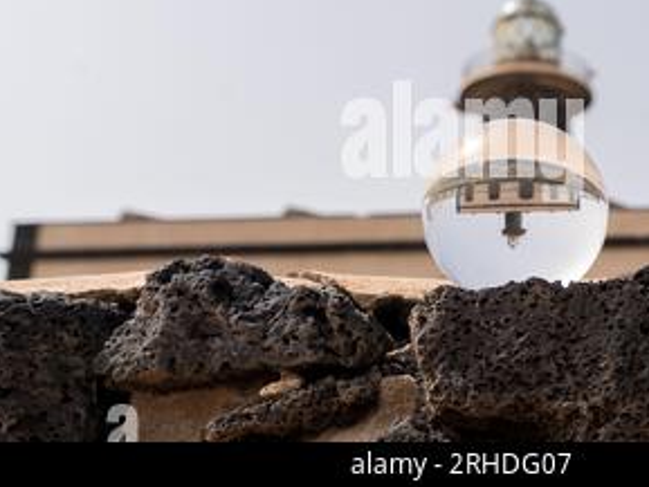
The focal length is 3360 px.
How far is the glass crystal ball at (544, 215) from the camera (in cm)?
142.0
